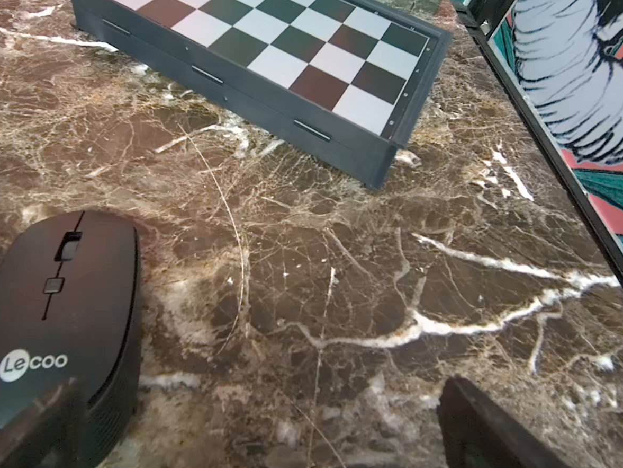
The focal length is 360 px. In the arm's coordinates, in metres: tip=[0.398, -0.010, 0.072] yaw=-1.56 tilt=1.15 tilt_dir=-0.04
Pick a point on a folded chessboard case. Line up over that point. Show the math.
Folded chessboard case: pixel (252, 23)
Where the gripper would land: (244, 429)
Offset right in the image ≈ -0.006 m, after correcting for the viewing angle (in raw pixels, the point is right of the landing spot)
Offset up in the image ≈ 0.206 m
Image right, in the arm's axes = (cos(yaw), sin(yaw)) = (cos(-1.56), sin(-1.56)) = (0.011, -1.000)
Image up, in the arm's axes = (-sin(yaw), cos(yaw)) = (1.000, 0.011)
Move = offset right × image right + offset up × image up = -0.006 × (0.011, -1.000) + 0.206 × (1.000, 0.011) = (0.206, 0.008) m
Target = tip + move = (0.398, -0.010) + (0.206, 0.008) = (0.604, -0.002) m
Distance to move = √(0.206² + 0.008²) = 0.206 m
Lined up already (within 0.02 m)? 0.206 ≥ 0.02, so no
